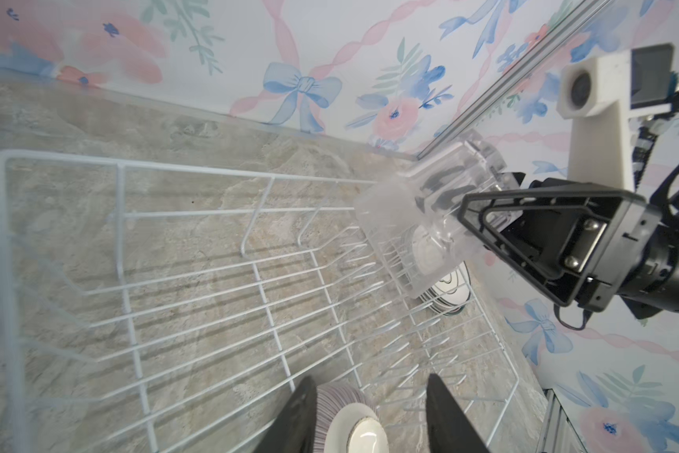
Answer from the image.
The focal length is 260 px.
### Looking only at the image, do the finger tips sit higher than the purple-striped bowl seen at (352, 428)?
Yes.

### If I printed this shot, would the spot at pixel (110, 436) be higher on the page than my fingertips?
No.

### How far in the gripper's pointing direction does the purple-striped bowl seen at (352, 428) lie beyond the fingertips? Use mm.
80 millimetres.

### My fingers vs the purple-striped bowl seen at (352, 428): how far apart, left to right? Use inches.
Left: 0.6 inches.

